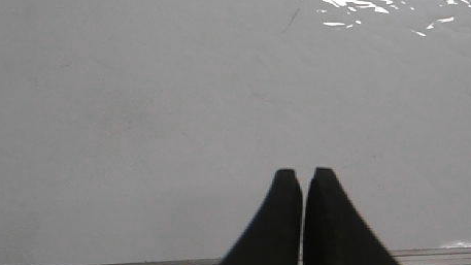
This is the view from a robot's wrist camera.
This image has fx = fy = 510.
How much reach is still needed along the approach axis to get level with the board @ (180, 41)? Round it.
=> 7 in.
